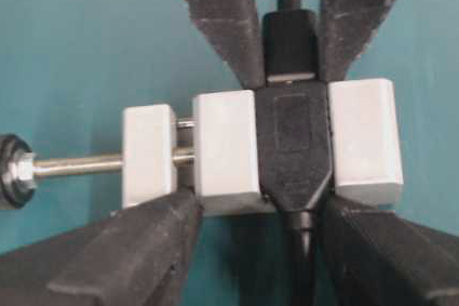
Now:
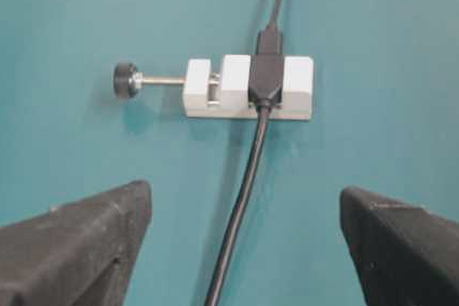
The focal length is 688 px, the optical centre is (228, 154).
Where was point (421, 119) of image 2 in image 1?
out of view
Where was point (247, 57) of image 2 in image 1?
[248, 99]
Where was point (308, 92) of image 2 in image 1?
[392, 180]
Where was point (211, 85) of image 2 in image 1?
[178, 167]
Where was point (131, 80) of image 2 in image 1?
[10, 179]
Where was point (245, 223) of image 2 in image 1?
out of view
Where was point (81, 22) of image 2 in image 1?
out of view
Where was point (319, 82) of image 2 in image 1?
[401, 112]
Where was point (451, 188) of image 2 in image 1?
out of view
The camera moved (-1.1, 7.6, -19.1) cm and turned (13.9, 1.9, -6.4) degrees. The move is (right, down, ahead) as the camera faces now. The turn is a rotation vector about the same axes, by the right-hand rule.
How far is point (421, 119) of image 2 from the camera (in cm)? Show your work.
In image 1: out of view, so can't triangulate
Estimated depth ≈ 35.1 cm
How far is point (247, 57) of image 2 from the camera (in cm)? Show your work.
In image 1: (248, 99)
Lens distortion: small
Without the rotation = (248, 99) rotated by (-13.9, -1.9, 6.4) degrees = (222, 268)
Disparity in y = 268 − 57 = 211 px
Pixels from centre = 268 − 154 = 114 px
Depth = (focal length × move down − pixels from centre × move ahead) / disparity = (688 × 7.6 − 114 × (-19.1)) / 211 = (5228.8 − (-2177.4)) / 211 = 7406.2 / 211 = 35.1 cm
